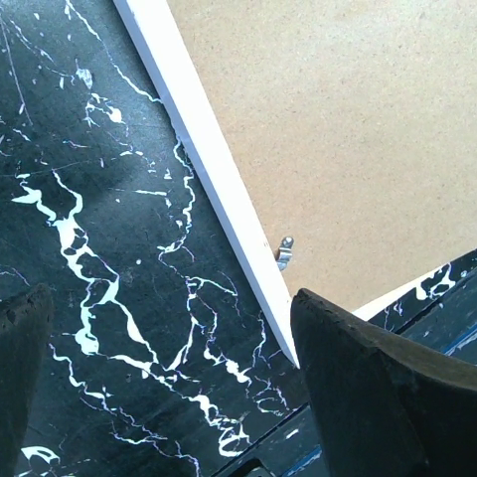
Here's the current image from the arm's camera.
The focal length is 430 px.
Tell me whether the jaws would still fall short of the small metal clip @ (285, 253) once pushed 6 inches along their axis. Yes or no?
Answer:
No.
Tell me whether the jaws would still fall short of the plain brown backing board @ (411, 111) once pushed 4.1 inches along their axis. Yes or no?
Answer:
Yes.
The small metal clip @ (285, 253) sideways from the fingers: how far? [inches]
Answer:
right: 2.8
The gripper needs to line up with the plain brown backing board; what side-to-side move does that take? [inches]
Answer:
right: 5.8
